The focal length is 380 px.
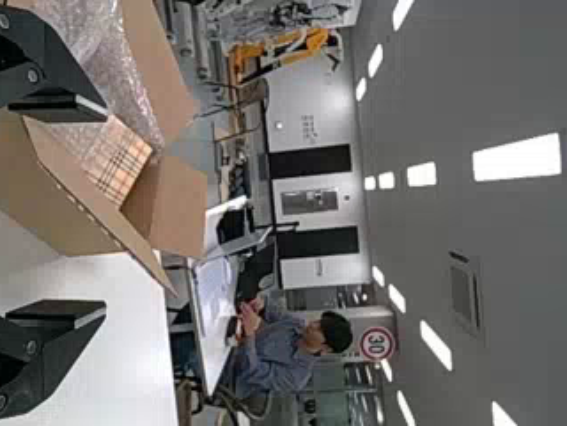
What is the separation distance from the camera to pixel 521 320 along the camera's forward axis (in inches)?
128.11

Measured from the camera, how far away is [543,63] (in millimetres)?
2645

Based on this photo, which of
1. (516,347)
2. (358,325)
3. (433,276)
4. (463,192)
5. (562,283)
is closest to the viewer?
(562,283)

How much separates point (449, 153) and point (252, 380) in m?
3.586

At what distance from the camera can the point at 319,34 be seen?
19.611 ft

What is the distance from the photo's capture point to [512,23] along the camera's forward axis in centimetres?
296.5

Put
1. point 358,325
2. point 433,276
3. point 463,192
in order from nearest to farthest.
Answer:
point 463,192
point 433,276
point 358,325

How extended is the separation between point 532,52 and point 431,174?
249.7 cm

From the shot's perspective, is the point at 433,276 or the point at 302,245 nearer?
the point at 433,276

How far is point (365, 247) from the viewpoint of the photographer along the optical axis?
8.310m

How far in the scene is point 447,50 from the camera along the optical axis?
4.236 m

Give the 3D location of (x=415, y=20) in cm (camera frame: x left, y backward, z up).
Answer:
(-176.1, -514.7, 257.7)

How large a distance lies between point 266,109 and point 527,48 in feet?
17.868

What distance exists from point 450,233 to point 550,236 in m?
1.932

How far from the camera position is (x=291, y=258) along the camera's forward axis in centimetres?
822.1

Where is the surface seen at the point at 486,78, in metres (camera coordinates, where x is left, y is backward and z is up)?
(-1.809, -3.458, 1.198)

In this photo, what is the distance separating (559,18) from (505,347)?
8.881 feet

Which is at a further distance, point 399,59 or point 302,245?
point 302,245

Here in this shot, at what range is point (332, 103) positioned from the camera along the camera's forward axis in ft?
25.830

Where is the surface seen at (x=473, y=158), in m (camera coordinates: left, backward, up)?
(-1.895, -3.868, 0.540)

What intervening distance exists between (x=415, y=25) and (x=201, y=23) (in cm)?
287.6

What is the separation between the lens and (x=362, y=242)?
27.194ft
